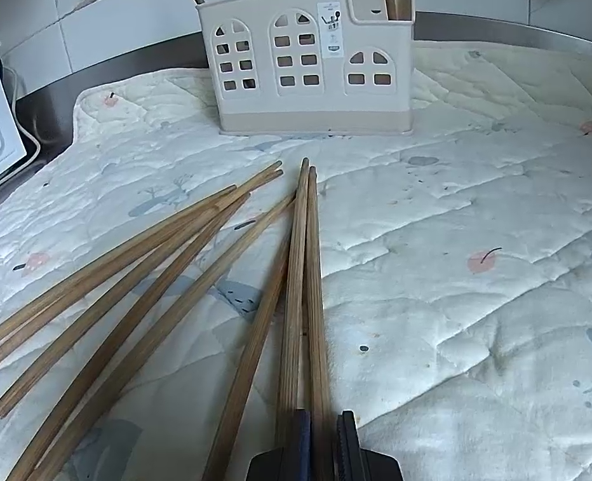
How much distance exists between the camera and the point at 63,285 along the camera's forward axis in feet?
0.674

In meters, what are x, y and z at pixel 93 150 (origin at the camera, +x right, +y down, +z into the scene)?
(-0.267, -0.132, 0.463)

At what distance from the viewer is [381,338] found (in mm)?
145

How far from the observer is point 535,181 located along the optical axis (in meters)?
0.247

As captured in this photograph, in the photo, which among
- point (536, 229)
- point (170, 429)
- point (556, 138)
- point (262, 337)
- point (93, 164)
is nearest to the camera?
point (170, 429)

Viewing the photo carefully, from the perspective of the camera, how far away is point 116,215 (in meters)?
0.276

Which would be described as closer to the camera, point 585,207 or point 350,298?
point 350,298

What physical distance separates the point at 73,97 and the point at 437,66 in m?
0.554

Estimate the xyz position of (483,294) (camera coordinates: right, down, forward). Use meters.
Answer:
(0.083, 0.021, 0.158)

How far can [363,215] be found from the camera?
8.80 inches

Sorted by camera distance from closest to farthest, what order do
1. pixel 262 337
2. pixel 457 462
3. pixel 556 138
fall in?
pixel 457 462
pixel 262 337
pixel 556 138

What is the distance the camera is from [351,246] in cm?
20.0

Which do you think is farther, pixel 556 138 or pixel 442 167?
pixel 556 138

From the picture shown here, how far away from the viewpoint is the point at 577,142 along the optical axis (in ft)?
1.049

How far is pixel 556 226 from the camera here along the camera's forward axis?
196 mm

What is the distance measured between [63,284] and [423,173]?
246 millimetres

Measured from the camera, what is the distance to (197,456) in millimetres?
113

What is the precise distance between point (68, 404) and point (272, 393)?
0.090m

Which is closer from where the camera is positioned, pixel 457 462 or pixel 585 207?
pixel 457 462

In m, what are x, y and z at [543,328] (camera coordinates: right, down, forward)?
(0.103, 0.032, 0.136)

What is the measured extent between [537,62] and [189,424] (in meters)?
0.451

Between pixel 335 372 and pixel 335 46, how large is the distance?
0.276 m

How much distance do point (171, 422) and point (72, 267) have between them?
15.3cm
